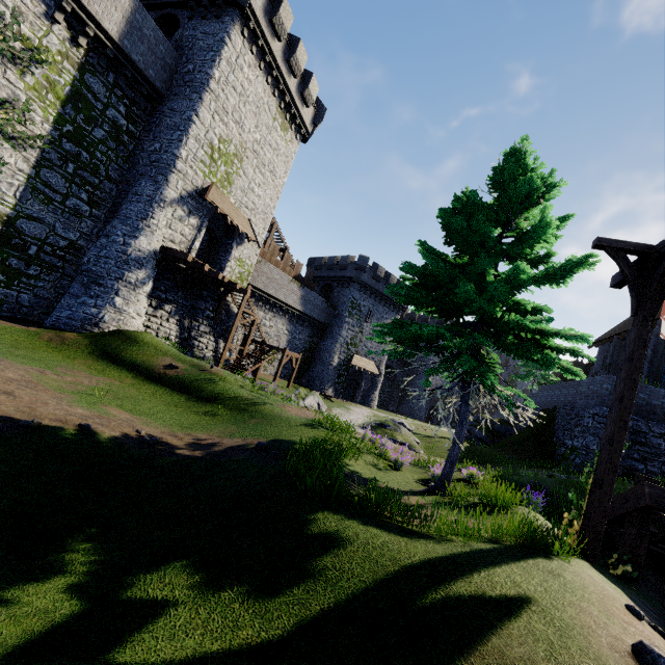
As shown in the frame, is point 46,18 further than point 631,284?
Yes

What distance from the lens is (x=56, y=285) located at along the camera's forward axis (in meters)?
16.7

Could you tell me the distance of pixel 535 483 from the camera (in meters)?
11.3

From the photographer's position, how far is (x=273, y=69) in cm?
2183

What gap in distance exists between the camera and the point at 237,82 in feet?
65.1

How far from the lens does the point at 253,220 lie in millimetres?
24656

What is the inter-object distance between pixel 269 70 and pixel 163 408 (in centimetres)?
2270

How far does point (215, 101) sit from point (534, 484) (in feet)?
78.3

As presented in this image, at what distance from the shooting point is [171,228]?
1844cm

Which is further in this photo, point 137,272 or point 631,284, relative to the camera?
point 137,272

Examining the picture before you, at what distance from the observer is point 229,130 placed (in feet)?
66.4

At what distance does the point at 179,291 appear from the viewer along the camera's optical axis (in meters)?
20.7

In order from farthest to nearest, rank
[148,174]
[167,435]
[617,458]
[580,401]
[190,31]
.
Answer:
[580,401] → [190,31] → [148,174] → [167,435] → [617,458]

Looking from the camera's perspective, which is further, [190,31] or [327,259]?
[327,259]

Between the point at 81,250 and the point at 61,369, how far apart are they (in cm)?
864

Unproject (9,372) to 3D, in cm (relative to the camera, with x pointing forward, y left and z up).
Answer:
(895, 869, -108)

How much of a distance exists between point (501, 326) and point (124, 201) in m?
19.3

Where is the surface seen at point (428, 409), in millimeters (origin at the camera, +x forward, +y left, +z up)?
(54031, -15618, -12579)

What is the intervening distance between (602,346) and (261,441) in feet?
120

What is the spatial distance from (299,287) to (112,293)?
20.1m

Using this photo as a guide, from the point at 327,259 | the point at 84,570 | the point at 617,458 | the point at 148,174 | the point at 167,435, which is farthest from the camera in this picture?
the point at 327,259

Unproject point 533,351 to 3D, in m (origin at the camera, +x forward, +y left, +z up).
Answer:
(7.68, -4.64, -0.44)

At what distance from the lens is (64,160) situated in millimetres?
15617
